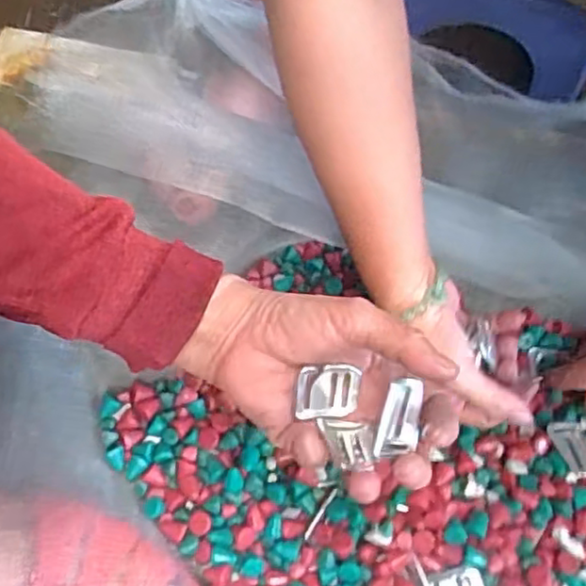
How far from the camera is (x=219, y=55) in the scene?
46.5cm

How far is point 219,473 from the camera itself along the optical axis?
1.455 feet

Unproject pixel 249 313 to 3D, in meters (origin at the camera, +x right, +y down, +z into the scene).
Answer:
(-0.022, 0.010, 0.332)

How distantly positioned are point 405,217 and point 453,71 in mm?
152

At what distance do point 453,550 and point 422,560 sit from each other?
2.0 centimetres

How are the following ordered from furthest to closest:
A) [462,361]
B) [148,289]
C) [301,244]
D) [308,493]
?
[301,244] → [308,493] → [462,361] → [148,289]

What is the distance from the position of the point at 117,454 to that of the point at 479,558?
0.796 feet

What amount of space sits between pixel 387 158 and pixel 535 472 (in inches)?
9.60

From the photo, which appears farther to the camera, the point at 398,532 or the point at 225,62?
the point at 225,62

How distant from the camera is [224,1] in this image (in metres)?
0.452

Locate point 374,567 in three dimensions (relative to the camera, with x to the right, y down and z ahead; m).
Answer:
(0.052, 0.174, 0.415)

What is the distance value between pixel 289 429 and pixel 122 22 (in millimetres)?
286

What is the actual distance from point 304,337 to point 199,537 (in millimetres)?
181

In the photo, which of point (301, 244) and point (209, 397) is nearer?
point (209, 397)

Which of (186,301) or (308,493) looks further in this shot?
(308,493)

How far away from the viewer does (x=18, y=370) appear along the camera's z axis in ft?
1.391

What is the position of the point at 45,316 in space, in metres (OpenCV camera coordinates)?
(-0.121, 0.011, 0.322)

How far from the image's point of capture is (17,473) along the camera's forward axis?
16.07 inches

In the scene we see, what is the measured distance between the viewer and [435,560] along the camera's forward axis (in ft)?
1.358

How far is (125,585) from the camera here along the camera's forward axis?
1.276 ft

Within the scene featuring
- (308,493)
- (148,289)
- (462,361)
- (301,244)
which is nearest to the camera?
(148,289)

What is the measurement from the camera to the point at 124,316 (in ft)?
1.057

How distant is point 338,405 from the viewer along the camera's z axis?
34.2 centimetres
